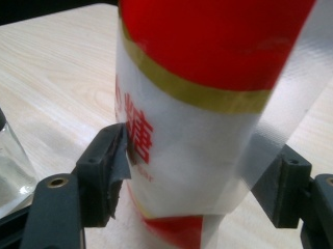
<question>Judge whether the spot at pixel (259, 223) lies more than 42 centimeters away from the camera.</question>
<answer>No</answer>
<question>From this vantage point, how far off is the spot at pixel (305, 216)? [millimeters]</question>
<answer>70</answer>
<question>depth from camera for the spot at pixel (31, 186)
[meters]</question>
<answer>0.186</answer>
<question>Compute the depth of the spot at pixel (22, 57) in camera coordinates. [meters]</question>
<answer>0.370</answer>
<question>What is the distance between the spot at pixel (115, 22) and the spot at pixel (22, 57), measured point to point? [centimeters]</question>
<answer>22.0</answer>
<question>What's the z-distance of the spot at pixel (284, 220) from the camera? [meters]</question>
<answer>0.076</answer>
